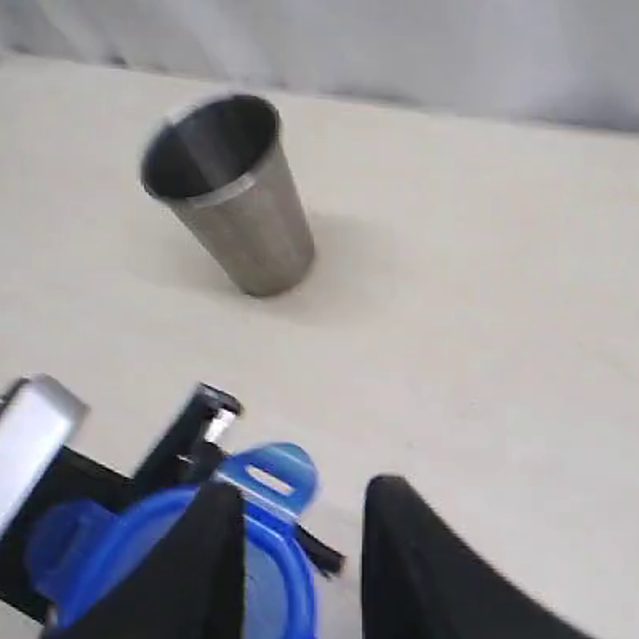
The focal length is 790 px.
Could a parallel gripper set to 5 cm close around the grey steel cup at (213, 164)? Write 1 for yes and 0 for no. 0
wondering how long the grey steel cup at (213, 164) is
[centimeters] Approximately 12.3 cm.
